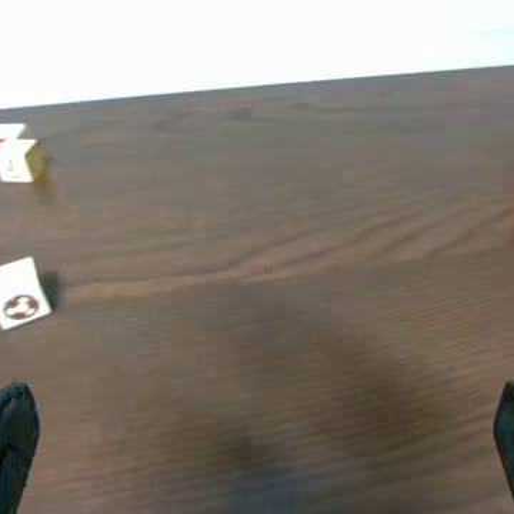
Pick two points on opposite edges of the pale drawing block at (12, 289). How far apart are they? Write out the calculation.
True size ~ 4.0 cm
Endpoints: (4, 266), (25, 323)
Size in pixels = sqrt((25 - 4)**2 + (323 - 266)**2) = 61 px
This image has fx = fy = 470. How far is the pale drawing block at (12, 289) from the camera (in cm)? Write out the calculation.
Depth = focal length * true size / size in pixels = 470 * 4.0 / 61 = 30.8 cm
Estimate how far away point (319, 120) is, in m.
0.52
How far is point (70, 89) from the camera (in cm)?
54.4
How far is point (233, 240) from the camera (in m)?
0.36
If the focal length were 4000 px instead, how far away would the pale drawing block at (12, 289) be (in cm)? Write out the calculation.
Depth = focal length * true size / size in pixels = 4000 * 4.0 / 61 = 262.3 cm
